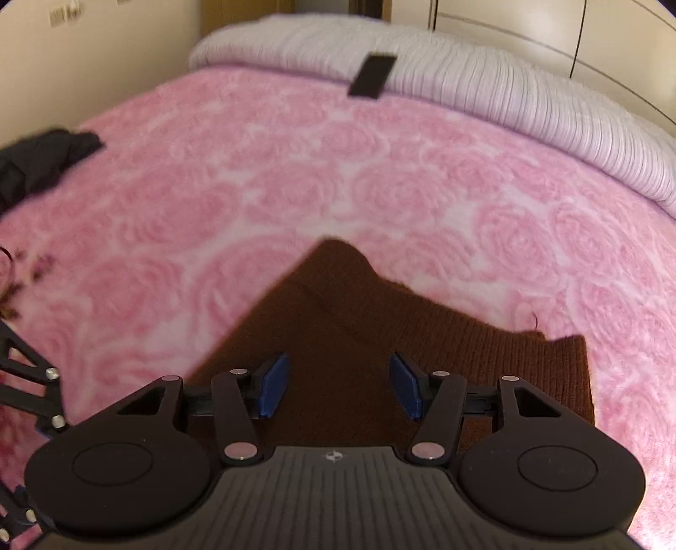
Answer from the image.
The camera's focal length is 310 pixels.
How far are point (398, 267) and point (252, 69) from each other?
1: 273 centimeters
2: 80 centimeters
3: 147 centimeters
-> 2
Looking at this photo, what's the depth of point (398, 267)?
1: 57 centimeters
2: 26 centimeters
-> 2
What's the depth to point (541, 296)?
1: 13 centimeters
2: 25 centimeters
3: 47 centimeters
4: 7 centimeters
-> 2
